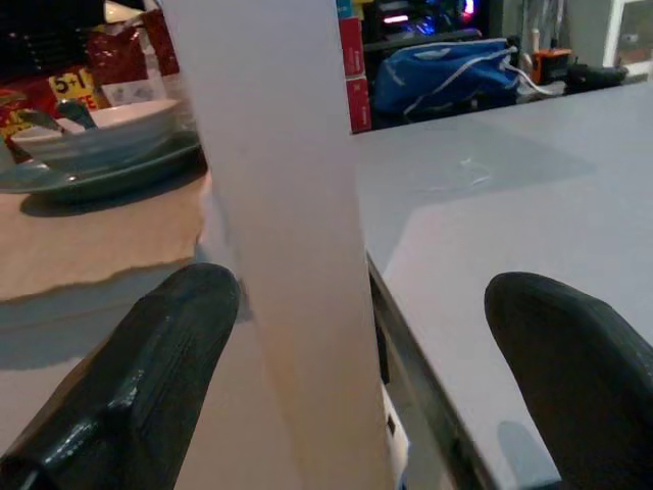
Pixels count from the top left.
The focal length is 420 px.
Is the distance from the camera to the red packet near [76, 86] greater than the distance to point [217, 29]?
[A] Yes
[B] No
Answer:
[A] Yes
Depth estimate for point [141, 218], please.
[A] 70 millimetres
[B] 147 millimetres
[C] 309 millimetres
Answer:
[C] 309 millimetres
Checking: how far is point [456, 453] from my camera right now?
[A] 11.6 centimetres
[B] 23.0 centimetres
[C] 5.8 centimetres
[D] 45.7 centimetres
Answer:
[B] 23.0 centimetres
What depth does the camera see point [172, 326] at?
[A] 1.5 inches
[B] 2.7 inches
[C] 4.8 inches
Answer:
[B] 2.7 inches
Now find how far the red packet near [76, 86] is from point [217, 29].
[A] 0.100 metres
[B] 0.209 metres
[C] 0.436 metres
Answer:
[C] 0.436 metres
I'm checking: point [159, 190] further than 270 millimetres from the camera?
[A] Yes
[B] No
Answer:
[A] Yes
